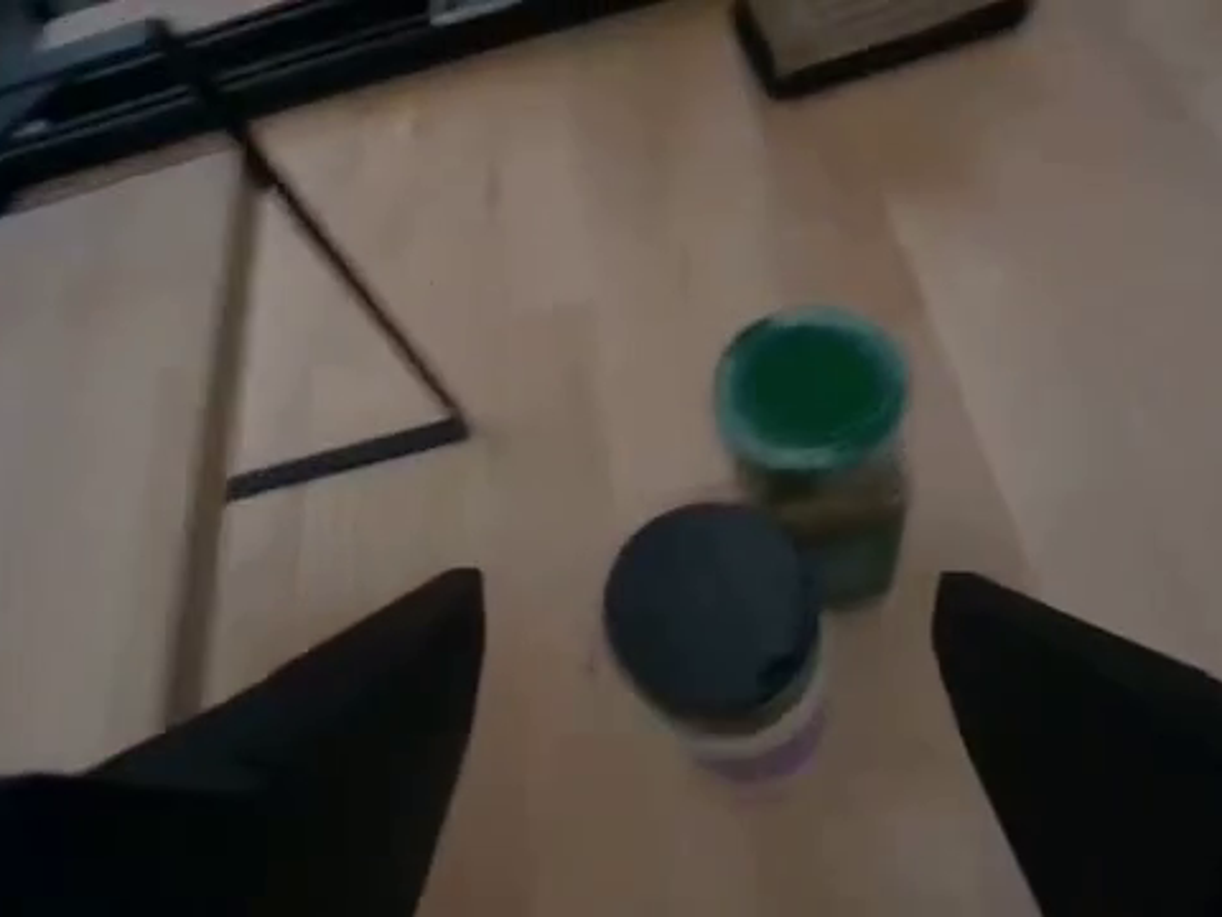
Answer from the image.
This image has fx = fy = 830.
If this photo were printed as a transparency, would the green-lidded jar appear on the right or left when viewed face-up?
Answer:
right
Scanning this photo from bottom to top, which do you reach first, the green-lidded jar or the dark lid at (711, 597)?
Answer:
the dark lid
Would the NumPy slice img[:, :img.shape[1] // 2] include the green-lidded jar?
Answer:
no
